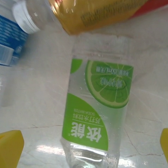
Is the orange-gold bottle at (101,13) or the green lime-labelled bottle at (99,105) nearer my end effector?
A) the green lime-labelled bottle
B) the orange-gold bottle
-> A
